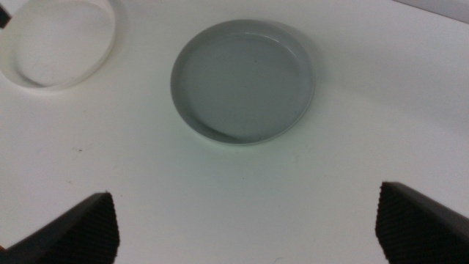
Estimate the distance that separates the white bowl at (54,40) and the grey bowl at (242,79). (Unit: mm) 295 mm
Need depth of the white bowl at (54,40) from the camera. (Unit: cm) 50.4 cm
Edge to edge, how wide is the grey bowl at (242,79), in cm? 18.8 cm
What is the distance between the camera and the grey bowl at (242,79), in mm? 448 mm
